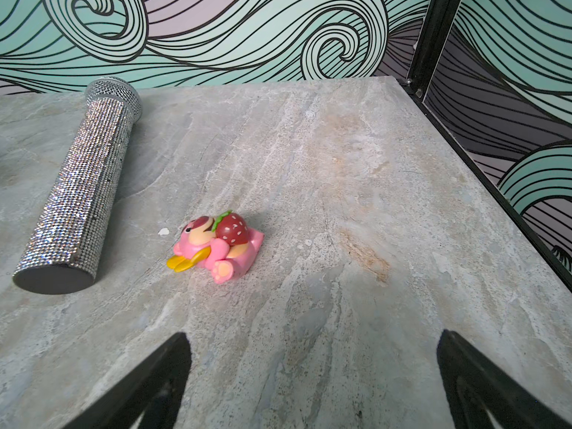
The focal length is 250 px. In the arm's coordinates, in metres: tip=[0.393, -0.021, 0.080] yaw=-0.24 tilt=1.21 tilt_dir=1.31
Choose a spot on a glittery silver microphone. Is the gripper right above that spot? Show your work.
Glittery silver microphone: pixel (56, 269)
Going straight down, the gripper lands at: (298, 385)
Gap right in the picture ~ -0.160 m
Gap up in the picture ~ 0.051 m
Picture right, in the arm's axes = (cos(yaw), sin(yaw)) = (cos(-0.24), sin(-0.24)) = (0.971, -0.238)
Picture up, in the arm's axes = (-sin(yaw), cos(yaw)) = (0.238, 0.971)
Move = gap right * picture right + gap up * picture up = -0.160 * (0.971, -0.238) + 0.051 * (0.238, 0.971) = (-0.143, 0.088) m
Goal = tip + move = (0.393, -0.021) + (-0.143, 0.088) = (0.250, 0.067) m
Length of the move = sqrt((-0.143)**2 + 0.088**2) = 0.168 m
Lined up (within 0.02 m)? 0.168 >= 0.02, so no
